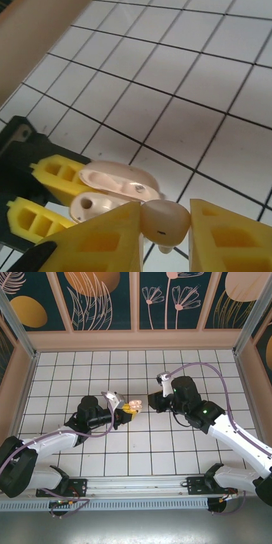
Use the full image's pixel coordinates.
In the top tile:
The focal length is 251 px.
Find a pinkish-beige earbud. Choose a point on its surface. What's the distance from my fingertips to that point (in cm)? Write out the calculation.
Where the fingertips would meet: at (164, 215), depth: about 9.3 cm
Pinkish-beige earbud: at (164, 220), depth: about 8.1 cm
Ahead = object depth - fingertip depth = 8.1 - 9.3 = -1.2 cm
Right of the fingertips: about 0.0 cm
Down from the fingertips: about -0.3 cm
Distance = sqrt(ahead^2 + right^2 + down^2) = sqrt((-1.2)^2 + 0.0^2 + (-0.3)^2) = 1.2 cm
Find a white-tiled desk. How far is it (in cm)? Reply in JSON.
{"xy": [241, 95], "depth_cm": 38.6}
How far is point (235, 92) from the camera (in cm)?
39.3
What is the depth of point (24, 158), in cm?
16.9
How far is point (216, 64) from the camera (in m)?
0.432
